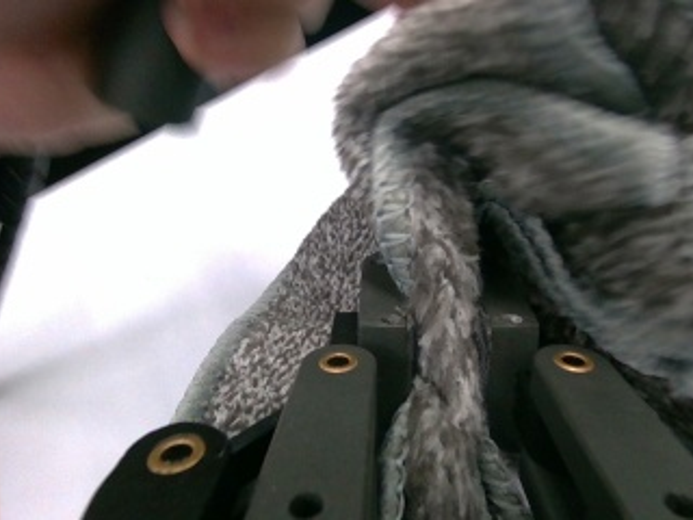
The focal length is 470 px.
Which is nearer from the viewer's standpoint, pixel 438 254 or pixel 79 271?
pixel 438 254

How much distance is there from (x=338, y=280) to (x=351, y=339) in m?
0.04

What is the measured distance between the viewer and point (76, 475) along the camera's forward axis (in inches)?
8.88

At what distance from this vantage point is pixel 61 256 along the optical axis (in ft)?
1.09

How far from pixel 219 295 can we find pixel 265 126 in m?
0.15

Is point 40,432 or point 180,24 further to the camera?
point 40,432

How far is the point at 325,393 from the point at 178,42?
0.257ft

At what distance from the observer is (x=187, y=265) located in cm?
29.1

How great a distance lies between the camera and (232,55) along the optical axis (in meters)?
0.10

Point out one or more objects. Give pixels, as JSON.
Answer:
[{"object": "grey knitted garment", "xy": [603, 163]}]

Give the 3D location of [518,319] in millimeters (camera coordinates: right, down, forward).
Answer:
(29, 10, 76)

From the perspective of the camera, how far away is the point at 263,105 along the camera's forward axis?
14.80 inches

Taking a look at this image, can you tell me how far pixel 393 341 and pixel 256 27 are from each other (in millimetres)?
72

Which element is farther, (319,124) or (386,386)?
(319,124)

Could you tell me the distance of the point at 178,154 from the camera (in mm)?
368

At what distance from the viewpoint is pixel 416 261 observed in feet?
0.27

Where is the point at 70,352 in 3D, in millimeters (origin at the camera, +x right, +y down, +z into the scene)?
(-152, 51, 275)

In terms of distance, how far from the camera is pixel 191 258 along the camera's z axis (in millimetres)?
294
